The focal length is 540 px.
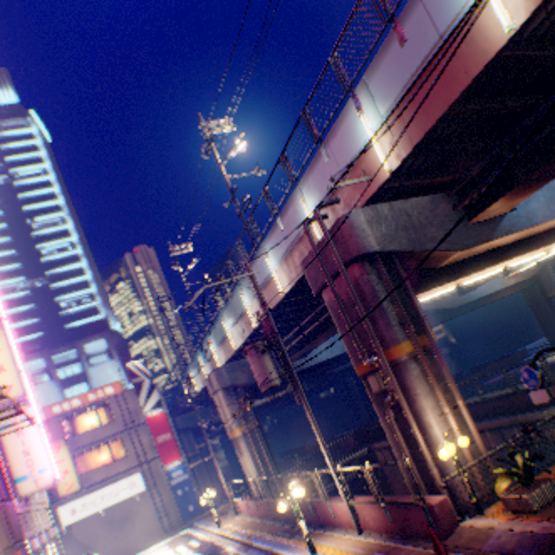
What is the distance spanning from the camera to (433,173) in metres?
16.2

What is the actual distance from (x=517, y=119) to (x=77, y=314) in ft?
225

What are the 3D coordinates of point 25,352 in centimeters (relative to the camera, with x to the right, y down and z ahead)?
(-3116, 974, 7054)

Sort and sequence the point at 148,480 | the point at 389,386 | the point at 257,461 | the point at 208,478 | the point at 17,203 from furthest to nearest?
the point at 17,203, the point at 208,478, the point at 148,480, the point at 257,461, the point at 389,386

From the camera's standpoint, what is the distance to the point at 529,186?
51.6ft

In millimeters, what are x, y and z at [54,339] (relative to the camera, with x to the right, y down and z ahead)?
(-28274, 8245, 72033)

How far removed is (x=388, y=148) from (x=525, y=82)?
3.65m

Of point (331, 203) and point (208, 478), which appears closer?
point (331, 203)

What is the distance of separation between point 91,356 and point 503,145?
66.8 m

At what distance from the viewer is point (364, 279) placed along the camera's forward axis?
15.9m

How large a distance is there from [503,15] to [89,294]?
7190 cm

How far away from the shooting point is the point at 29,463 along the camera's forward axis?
813 inches

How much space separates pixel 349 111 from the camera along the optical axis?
1542cm

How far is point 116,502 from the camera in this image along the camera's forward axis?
41734mm

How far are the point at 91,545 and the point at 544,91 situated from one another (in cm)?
4204

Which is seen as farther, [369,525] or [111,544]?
[111,544]

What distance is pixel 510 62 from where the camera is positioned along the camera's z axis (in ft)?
36.2

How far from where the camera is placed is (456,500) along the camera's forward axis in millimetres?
13271

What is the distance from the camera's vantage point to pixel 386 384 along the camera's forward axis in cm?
1573

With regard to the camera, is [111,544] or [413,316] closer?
[413,316]

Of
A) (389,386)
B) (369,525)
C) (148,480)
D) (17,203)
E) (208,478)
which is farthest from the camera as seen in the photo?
(17,203)

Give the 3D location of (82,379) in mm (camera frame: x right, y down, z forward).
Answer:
(-24542, 13368, 71129)

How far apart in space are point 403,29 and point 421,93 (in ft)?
4.94
